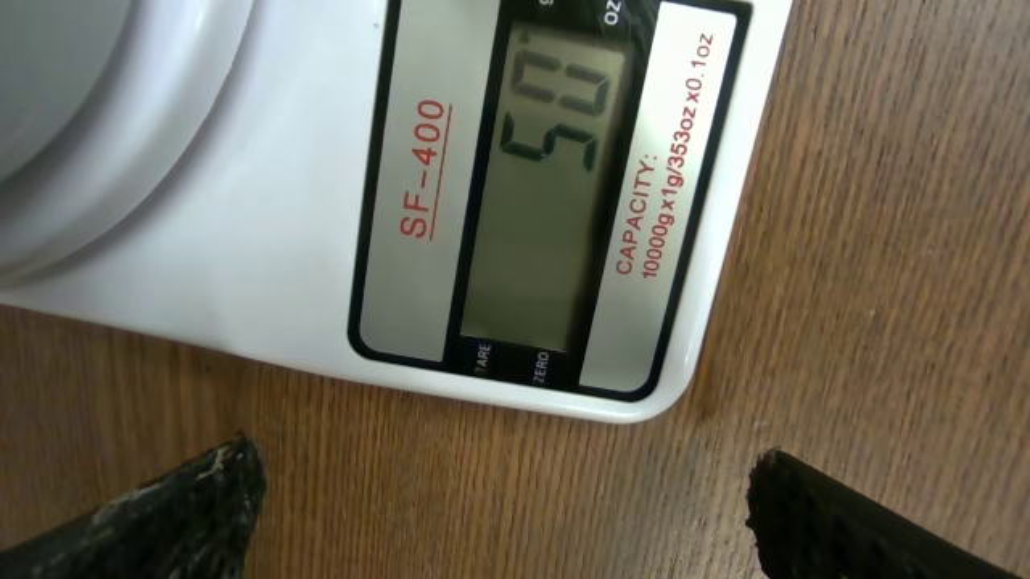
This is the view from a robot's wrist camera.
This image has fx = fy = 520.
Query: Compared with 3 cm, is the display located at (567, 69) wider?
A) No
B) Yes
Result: A) No
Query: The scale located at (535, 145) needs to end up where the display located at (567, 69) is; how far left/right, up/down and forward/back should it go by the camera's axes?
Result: right: 0.5 cm / up: 1.2 cm / back: 0.2 cm
